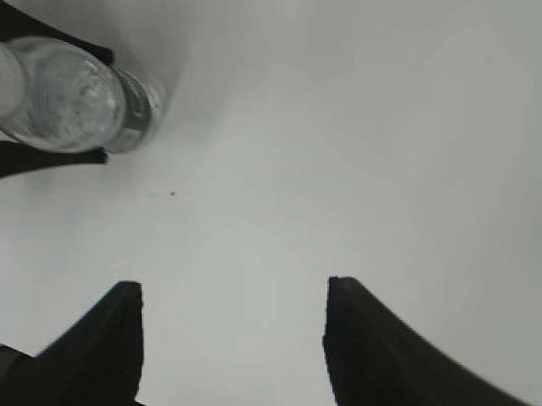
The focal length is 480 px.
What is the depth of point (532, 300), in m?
0.344
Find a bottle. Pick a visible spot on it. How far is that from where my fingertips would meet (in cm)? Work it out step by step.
Where the fingertips would meet: at (234, 317), depth ~ 12.1 cm
Bottle: at (40, 88), depth ~ 22.6 cm
Forward = object depth - fingertip depth = 22.6 - 12.1 = 10.5 cm
Right of the fingertips ~ -9.2 cm
Down from the fingertips ~ -8.5 cm
Straight-line distance = sqrt(forward**2 + right**2 + down**2) = sqrt(10.5**2 + (-9.2)**2 + (-8.5)**2) = 16.3 cm
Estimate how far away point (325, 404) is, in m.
0.371
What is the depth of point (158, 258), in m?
0.372
